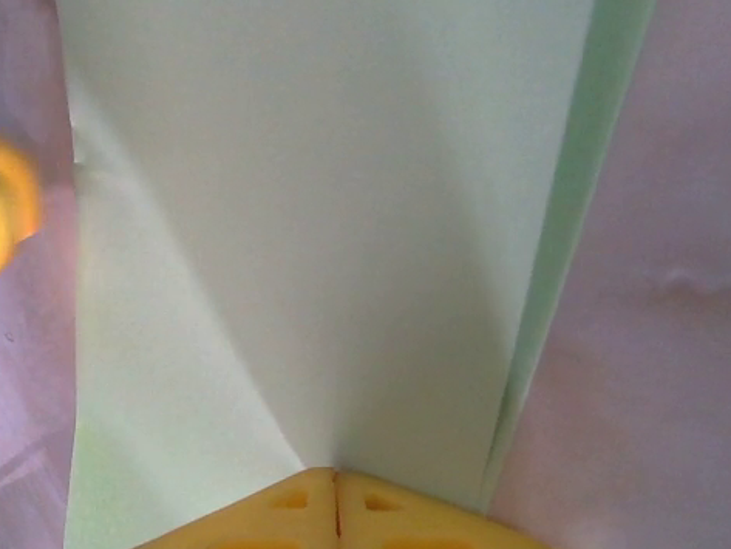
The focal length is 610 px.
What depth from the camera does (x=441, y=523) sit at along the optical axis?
7.4 cm

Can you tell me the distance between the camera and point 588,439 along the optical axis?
63 mm

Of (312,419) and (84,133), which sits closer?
(312,419)

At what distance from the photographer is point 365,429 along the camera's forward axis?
0.085 m

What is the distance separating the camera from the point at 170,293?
111mm

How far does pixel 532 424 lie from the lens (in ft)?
0.221

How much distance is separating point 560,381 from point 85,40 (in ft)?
0.325

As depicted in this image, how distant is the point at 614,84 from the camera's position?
0.053 m

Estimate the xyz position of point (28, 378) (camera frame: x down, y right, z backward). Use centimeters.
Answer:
(3.2, -10.3, -18.0)

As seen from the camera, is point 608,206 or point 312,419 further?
point 312,419

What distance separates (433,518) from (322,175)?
0.147 ft

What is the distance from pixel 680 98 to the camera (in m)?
0.050

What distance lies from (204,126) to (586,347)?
2.47 inches

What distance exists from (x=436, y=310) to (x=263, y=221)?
0.101 ft

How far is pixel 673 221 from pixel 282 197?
0.049 meters

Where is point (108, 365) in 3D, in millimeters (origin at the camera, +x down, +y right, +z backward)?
(21, -59, -137)

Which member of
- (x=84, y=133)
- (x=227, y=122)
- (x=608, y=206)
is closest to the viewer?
(x=608, y=206)

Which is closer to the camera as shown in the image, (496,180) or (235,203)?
(496,180)

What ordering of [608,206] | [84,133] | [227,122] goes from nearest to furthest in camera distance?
[608,206] < [227,122] < [84,133]

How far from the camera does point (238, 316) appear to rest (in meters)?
0.098

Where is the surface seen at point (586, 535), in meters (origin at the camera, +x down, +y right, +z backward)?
(0.028, 0.024, -0.066)

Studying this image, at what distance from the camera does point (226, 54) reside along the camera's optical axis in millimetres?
84
